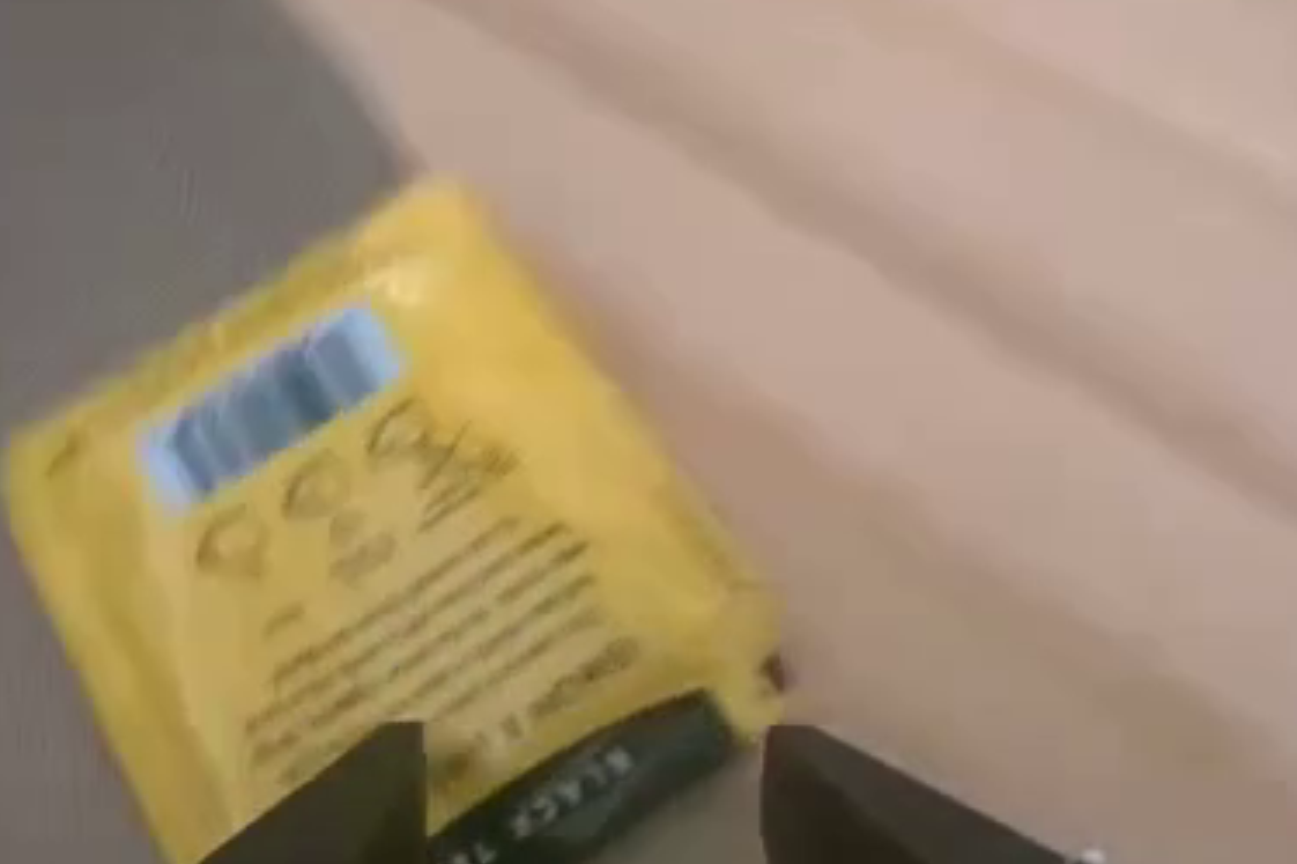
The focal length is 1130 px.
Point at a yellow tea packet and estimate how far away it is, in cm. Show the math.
Pixel: (390, 574)
Edge pixels: (121, 767), (648, 425)
Size in pixels = sqrt((648 - 121)^2 + (767 - 425)^2) = 628 px
Real size ≈ 6.7 cm
Depth = focal length * real size / size in pixels = 1130 * 6.7 / 628 = 12.1 cm
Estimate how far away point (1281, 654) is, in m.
0.115
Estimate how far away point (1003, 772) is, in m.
0.115
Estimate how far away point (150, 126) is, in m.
0.152
